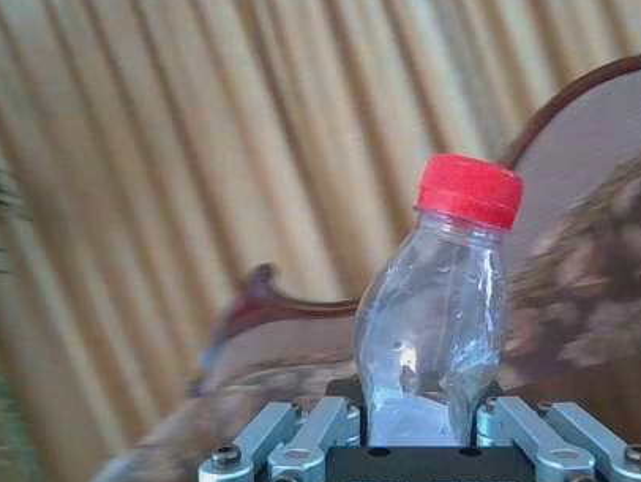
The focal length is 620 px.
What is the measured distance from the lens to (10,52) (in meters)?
2.452

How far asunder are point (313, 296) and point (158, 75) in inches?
39.12

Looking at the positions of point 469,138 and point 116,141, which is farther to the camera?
point 116,141

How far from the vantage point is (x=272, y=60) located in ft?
7.346

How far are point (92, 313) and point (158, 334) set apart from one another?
10.99 inches

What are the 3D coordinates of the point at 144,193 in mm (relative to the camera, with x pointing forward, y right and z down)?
(2419, -661, -179)

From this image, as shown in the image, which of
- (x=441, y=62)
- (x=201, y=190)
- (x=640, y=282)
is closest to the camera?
(x=640, y=282)

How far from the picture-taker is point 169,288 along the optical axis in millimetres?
2457

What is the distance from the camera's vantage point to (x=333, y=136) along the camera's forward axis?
2.236 metres

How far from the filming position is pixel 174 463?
1.451 m

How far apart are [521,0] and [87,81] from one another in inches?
63.00

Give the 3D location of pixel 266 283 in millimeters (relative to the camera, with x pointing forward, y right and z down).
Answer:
(1802, -152, 123)

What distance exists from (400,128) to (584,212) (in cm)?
94.7

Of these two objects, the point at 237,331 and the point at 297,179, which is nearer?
the point at 237,331

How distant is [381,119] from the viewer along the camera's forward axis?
7.152 ft

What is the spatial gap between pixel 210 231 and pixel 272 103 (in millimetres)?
535

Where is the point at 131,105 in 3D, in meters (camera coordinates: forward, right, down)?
(2.379, -0.695, -0.506)

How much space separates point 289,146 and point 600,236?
1.233 m

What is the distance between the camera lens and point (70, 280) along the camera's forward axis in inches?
99.86

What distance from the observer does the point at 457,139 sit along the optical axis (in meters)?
2.094

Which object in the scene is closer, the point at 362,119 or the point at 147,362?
the point at 362,119

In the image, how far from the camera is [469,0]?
81.52 inches

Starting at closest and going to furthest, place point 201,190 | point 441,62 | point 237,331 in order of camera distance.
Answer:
1. point 237,331
2. point 441,62
3. point 201,190
